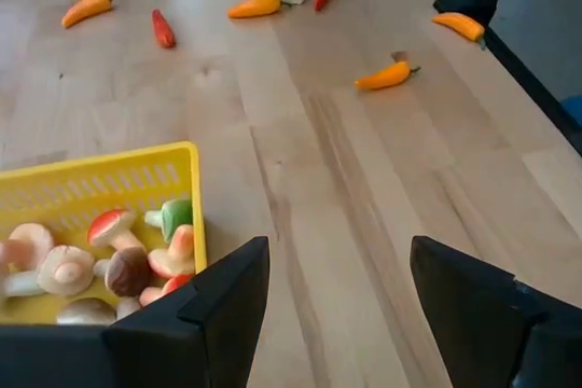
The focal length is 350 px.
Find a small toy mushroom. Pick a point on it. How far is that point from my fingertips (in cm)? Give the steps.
Where the fingertips would meet: pixel (342, 258), depth ≈ 11.0 cm
Small toy mushroom: pixel (124, 271), depth ≈ 19.0 cm
Ahead = object depth - fingertip depth = 19.0 - 11.0 = 8.0 cm
Right of the fingertips ≈ -11.1 cm
Down from the fingertips ≈ 2.1 cm
Straight-line distance = √(ahead² + right² + down²) = √(8.0² + (-11.1)² + 2.1²) = 13.8 cm
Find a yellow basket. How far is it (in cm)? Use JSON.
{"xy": [56, 194], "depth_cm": 19.8}
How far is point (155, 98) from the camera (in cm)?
29.6
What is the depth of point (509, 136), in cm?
26.8
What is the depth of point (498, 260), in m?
0.216
